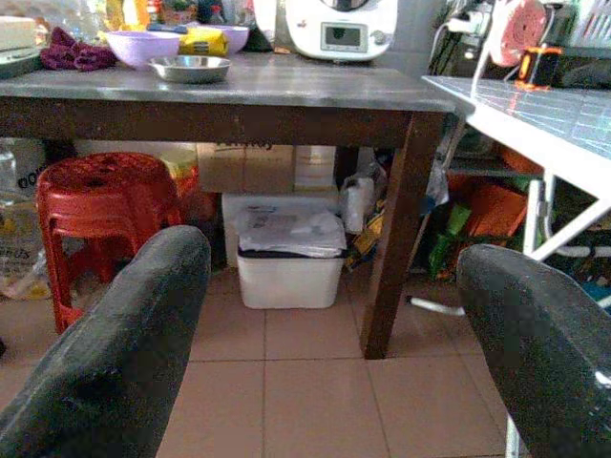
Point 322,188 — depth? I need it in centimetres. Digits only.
124

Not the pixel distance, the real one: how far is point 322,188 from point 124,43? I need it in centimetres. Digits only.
70

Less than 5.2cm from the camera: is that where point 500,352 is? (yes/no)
no

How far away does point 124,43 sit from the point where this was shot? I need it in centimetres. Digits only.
70

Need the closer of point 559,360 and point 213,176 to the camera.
point 559,360

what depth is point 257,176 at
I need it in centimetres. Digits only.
118

